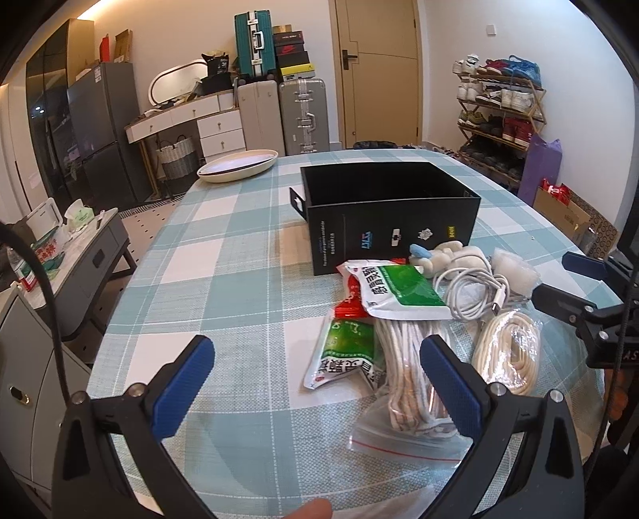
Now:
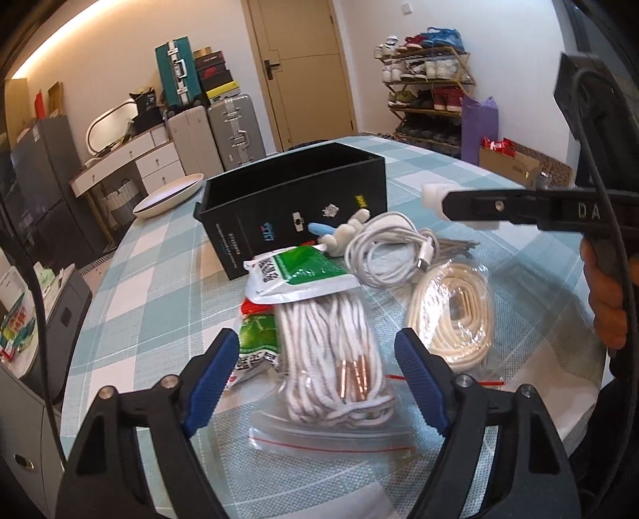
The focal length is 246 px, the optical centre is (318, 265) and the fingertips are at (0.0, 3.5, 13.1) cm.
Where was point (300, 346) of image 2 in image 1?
[407, 363]
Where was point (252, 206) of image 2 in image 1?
[358, 213]
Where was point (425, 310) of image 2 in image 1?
[492, 350]
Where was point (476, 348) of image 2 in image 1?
[522, 389]
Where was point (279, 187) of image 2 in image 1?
[388, 202]
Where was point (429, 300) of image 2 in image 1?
[495, 341]
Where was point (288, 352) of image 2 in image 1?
[397, 367]
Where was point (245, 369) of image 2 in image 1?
[336, 373]
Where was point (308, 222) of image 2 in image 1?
[408, 242]
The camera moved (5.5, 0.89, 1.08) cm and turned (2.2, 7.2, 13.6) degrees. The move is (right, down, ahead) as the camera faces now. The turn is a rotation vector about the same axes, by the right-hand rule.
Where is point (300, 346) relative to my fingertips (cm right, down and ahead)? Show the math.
Same point in image 1: (407, 363)
Lens distortion: too large to triangulate
Estimated depth ~ 11.7 cm
Right of the camera ~ -0.9 cm
Down from the camera ~ 4.0 cm
Offset = (right, down, depth) - fingertips = (-0.9, 4.0, 11.7) - (0.0, 3.5, 13.1) = (-0.9, 0.5, -1.4) cm
Between the fingers? yes
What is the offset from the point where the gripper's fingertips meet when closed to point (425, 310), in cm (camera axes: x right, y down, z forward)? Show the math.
Same point in image 1: (492, 350)
Lens distortion: too large to triangulate
Estimated depth ~ 13.9 cm
Right of the camera ~ 6.6 cm
Down from the camera ~ 2.8 cm
Offset = (right, down, depth) - fingertips = (6.6, 2.8, 13.9) - (0.0, 3.5, 13.1) = (6.6, -0.7, 0.8) cm
Between the fingers? no
